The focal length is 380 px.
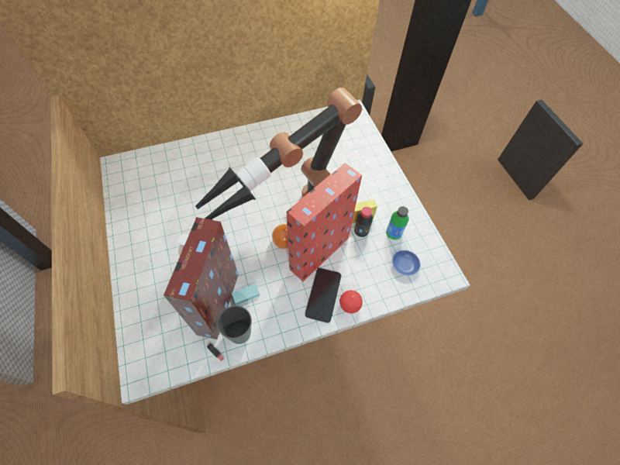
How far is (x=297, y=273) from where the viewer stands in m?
1.06

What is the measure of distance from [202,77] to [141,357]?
81.4cm

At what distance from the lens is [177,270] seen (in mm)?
771

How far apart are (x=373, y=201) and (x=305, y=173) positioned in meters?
0.22

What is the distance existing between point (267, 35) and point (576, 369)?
2.03 m

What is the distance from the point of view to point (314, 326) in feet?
3.29

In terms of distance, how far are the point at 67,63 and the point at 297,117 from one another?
2.325 ft

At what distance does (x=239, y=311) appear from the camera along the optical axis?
95.0 cm

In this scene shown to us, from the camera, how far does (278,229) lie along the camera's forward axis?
1075mm

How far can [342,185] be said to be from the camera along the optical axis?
2.847 ft

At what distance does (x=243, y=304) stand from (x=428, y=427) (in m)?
1.20

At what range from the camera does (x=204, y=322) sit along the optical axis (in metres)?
0.85

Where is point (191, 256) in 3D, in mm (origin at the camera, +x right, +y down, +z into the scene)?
(-245, 50, 787)

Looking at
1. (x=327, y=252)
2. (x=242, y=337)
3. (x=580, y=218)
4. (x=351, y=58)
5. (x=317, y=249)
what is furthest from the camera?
(x=580, y=218)

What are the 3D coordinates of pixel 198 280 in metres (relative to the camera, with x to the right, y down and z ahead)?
(-0.223, 0.095, 0.761)

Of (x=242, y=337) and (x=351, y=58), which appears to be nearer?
(x=242, y=337)

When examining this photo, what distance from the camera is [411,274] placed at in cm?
106.5

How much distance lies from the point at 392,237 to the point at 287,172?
0.41 m

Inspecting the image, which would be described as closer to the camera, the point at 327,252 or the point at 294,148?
the point at 294,148

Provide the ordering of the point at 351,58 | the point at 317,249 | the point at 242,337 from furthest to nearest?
the point at 351,58 → the point at 317,249 → the point at 242,337

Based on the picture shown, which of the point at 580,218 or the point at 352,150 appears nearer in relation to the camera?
the point at 352,150

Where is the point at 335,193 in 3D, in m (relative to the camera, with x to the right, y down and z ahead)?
(0.056, -0.088, 0.856)

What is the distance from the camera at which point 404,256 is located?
110.9cm
